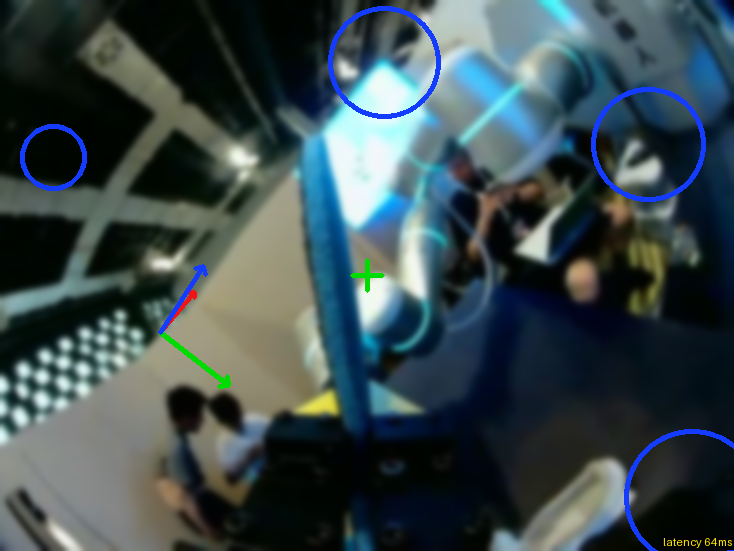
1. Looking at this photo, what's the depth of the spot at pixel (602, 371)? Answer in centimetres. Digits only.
37
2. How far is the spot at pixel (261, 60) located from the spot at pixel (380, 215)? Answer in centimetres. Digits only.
444
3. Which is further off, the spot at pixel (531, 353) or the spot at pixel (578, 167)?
spot at pixel (578, 167)
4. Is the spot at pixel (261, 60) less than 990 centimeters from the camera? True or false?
true
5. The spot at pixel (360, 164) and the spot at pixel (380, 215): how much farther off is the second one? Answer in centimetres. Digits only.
37
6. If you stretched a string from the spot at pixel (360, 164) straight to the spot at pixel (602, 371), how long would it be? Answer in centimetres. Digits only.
173
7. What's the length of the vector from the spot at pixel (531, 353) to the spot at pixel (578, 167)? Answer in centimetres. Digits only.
192
